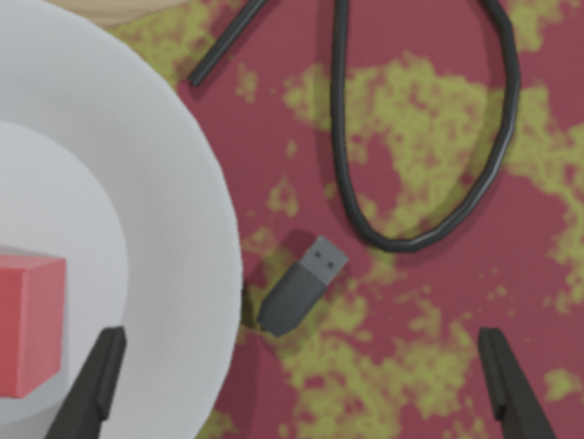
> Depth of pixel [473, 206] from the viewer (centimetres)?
25.5 centimetres
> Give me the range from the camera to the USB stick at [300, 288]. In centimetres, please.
25.2 centimetres
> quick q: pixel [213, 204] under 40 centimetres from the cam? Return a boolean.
true
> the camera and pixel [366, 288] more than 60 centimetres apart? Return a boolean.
false
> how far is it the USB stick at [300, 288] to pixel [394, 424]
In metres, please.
0.057 metres
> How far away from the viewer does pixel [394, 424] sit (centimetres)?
26.2 centimetres
